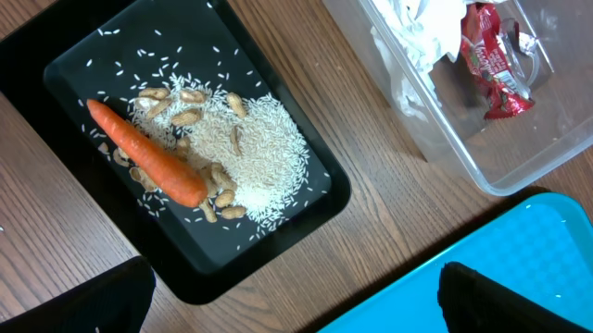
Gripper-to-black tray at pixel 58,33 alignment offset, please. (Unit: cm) 20.4cm left; 6.3cm up
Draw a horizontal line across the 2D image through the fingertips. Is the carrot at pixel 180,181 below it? no
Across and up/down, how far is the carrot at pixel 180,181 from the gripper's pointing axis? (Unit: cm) 10.2cm left; 5.4cm down
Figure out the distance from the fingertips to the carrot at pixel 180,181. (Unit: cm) 19.7cm
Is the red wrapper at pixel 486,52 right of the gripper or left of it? right
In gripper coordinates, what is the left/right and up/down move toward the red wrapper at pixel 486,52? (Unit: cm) 16.0cm right; 4.9cm up
